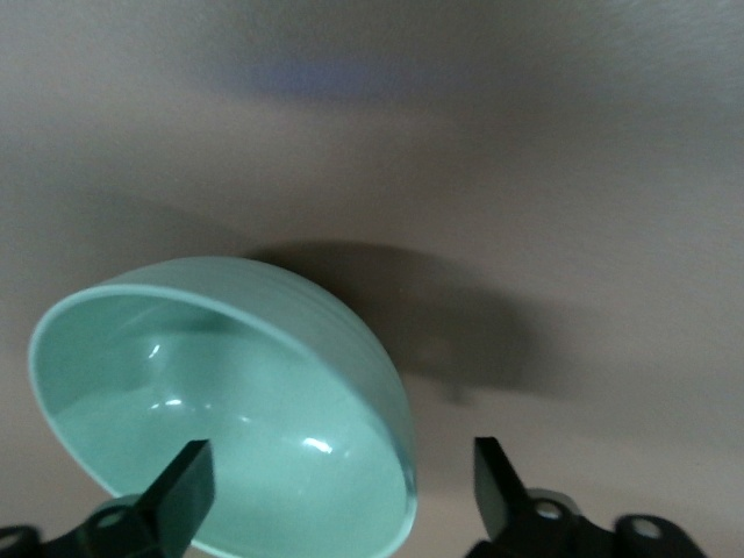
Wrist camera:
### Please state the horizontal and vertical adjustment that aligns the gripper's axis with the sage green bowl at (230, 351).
Left 5.0 centimetres and up 2.6 centimetres

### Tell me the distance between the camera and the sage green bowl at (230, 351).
Approximately 19.1 centimetres

